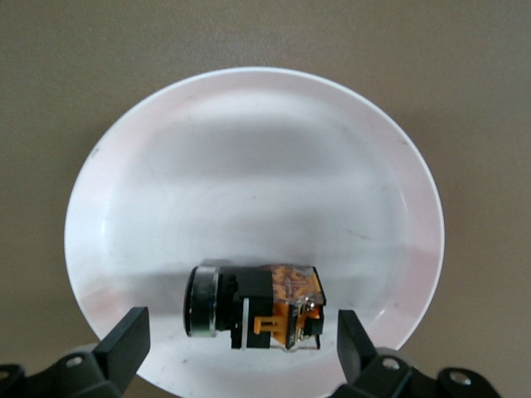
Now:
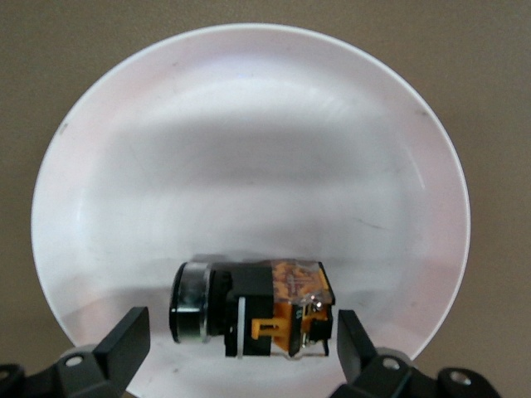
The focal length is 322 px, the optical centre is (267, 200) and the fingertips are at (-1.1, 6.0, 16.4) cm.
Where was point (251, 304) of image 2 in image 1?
[254, 304]
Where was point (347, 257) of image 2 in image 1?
[337, 263]
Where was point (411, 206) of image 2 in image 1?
[394, 219]
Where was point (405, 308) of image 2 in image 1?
[389, 306]
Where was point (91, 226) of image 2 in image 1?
[113, 235]
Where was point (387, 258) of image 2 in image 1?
[373, 263]
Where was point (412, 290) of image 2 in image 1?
[395, 289]
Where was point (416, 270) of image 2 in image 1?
[399, 272]
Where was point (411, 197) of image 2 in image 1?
[395, 212]
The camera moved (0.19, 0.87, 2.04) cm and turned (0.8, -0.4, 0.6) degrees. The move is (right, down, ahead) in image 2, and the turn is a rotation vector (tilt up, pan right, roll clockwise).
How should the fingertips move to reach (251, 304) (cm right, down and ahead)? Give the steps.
Same point in image 1: (254, 304)
Lens distortion: small
Corrected for the turn = (254, 304) rotated by (-0.8, 0.4, -0.6) degrees = (257, 309)
Parallax in x = 257 - 251 = 6 px, too small to triangulate
Depth by eye ≈ 12.6 cm
Right of the camera = (x - centre x) × depth / focal length = (251 - 267) × 12.6 / 322 = -0.6 cm
Down from the camera = (y - centre y) × depth / focal length = (304 - 200) × 12.6 / 322 = 4.1 cm
From the fingertips = (right, down, depth) - fingertips = (-0.6, 4.1, 12.6) - (-1.1, 6.0, 16.4) = (0.5, -1.9, -3.8) cm
Between the fingers? no
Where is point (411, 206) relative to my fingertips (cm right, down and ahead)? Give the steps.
Same point in image 1: (394, 219)
Lens distortion: small
Corrected for the turn = (394, 219) rotated by (-0.8, 0.4, -0.6) degrees = (397, 222)
Parallax in y = 222 - 206 = 16 px
Pixels from centre = 222 - 200 = 22 px
Depth = (focal length × move down - pixels from centre × move ahead) / parallax = (322 × 0.87 - 22 × 2.04) / 16 = (280.14 - 44.88) / 16 = 235.26 / 16 = 14.7 cm
Right of the camera = (x - centre x) × depth / focal length = (411 - 267) × 14.7 / 322 = 6.6 cm
Down from the camera = (y - centre y) × depth / focal length = (206 - 200) × 14.7 / 322 = 0.3 cm
From the fingertips = (right, down, depth) - fingertips = (6.6, 0.3, 14.7) - (-1.1, 6.0, 16.4) = (7.7, -5.7, -1.7) cm
Between the fingers? no
